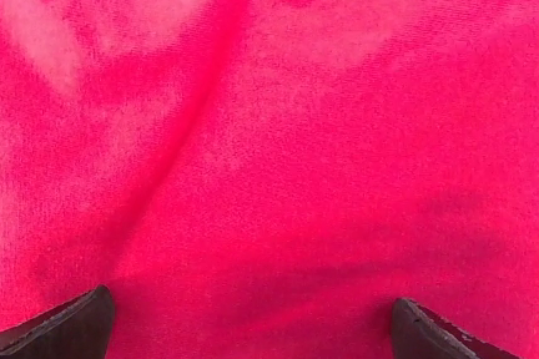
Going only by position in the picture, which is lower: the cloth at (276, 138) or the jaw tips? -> the jaw tips
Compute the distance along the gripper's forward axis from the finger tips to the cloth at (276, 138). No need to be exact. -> 3 cm
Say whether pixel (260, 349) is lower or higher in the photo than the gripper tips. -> lower
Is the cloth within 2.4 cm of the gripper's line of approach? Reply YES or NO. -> NO
